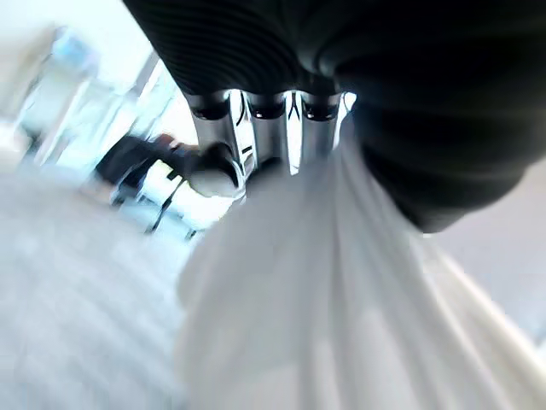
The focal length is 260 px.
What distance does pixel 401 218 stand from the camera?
80mm

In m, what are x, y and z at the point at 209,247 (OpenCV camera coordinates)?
(-0.030, 0.014, 0.109)

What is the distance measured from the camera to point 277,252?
0.304ft

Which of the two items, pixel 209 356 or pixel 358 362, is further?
pixel 209 356

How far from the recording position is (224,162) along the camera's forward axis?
5.53 inches

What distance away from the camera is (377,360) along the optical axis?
0.235 feet

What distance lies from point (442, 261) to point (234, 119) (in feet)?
0.335

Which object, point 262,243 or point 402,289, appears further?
point 262,243

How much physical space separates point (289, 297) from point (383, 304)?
0.029 meters

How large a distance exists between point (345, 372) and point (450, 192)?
0.058 m

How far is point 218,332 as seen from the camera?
9.5 cm

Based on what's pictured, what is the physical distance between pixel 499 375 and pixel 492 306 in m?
0.017

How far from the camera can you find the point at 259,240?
98 mm

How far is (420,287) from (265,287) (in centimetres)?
4.8

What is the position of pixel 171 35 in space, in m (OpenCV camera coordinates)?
(-0.030, -0.048, 0.071)

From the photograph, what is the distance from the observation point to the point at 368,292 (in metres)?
0.077

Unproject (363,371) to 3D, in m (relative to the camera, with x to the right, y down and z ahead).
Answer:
(0.023, 0.044, 0.072)

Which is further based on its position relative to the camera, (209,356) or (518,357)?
(209,356)

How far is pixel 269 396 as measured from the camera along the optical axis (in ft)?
0.260

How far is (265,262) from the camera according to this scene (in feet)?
0.308
